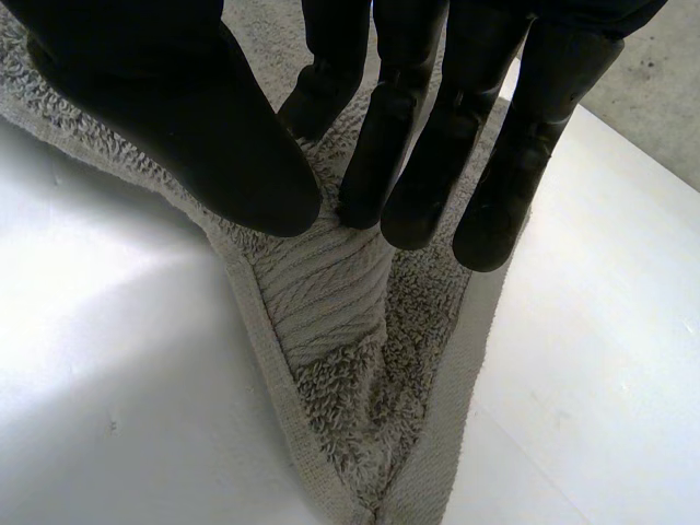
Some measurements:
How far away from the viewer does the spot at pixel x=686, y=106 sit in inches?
~20.0 inches

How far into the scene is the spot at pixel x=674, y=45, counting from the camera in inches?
~19.6 inches

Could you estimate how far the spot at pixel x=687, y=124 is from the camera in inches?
~20.2 inches

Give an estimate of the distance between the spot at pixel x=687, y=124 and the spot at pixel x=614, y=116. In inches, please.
~3.1 inches

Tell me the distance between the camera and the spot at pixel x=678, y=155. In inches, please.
~20.8 inches

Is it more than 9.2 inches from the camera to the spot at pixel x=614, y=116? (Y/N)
Y

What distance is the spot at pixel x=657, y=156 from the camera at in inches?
~21.3 inches

